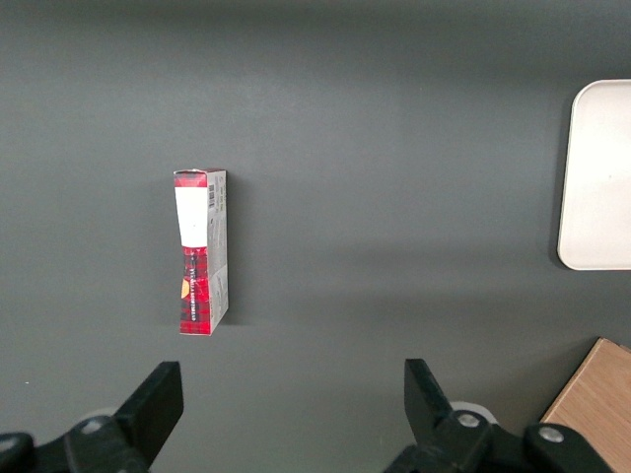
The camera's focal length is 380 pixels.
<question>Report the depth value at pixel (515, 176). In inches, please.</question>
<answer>20.9</answer>
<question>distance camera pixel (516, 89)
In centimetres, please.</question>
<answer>50.8</answer>
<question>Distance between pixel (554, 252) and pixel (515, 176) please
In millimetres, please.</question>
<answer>130</answer>
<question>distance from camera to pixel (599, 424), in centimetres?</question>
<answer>52.2</answer>
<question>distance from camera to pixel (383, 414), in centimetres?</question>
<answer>59.6</answer>
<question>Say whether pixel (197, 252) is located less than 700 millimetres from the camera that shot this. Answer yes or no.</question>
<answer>Yes</answer>
